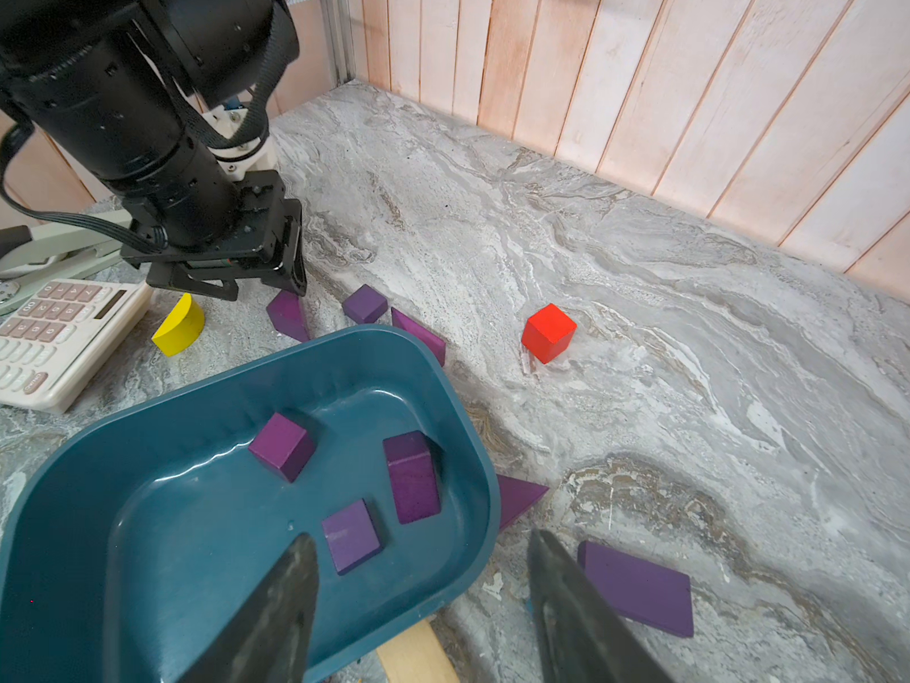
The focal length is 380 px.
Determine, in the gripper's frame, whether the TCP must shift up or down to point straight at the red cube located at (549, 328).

down

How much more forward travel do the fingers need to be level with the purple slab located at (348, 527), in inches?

4.1

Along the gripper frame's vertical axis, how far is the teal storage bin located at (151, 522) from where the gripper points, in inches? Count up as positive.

-5.3

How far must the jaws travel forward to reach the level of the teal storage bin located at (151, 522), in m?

0.117

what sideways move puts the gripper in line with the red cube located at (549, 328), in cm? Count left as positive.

-10.0

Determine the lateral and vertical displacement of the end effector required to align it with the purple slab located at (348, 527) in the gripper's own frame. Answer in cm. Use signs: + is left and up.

(5.2, -12.4)

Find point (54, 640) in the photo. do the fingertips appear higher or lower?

higher

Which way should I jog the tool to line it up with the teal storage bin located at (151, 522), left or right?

left

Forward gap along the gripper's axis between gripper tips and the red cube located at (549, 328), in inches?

8.9

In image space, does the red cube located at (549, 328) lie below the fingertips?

no

